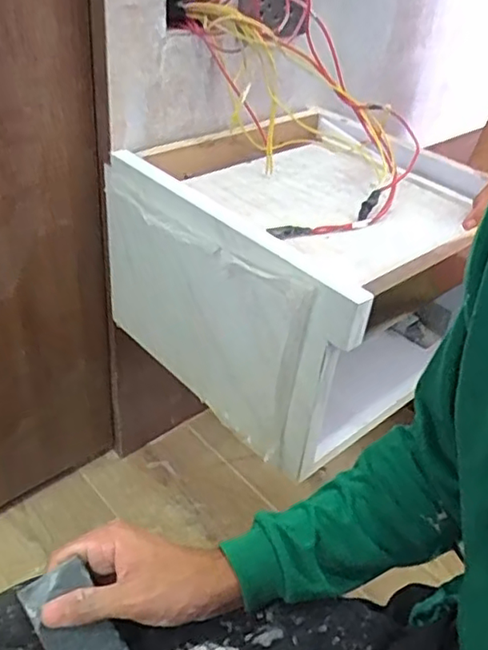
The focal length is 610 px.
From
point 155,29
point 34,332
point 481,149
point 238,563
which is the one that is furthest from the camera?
point 481,149

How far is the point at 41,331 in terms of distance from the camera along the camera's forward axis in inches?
30.64

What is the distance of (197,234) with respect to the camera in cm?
59.8

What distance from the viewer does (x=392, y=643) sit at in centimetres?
45.3

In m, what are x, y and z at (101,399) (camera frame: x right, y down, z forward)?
(-0.220, 0.114, 0.933)

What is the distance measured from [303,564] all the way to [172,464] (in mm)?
608

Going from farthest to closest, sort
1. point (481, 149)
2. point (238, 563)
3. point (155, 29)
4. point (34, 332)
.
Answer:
point (481, 149), point (34, 332), point (155, 29), point (238, 563)

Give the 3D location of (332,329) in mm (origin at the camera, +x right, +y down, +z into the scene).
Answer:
(76, 4, 520)

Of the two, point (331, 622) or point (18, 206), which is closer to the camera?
point (331, 622)

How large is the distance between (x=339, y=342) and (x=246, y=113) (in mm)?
381

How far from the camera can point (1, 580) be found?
2.745 feet

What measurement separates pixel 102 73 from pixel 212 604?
526 mm

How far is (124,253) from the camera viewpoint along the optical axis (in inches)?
29.22

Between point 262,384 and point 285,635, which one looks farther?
point 262,384

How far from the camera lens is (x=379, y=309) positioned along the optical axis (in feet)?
1.700

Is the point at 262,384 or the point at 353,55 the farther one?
the point at 353,55

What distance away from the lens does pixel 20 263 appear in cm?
70.5

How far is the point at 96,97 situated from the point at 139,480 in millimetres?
622

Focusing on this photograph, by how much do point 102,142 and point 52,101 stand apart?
0.068 meters

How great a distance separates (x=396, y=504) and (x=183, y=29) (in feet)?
1.747

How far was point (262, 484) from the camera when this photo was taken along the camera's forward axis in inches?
40.72

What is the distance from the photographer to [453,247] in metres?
0.570

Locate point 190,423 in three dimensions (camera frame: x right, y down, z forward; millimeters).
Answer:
(-98, 178, 1104)
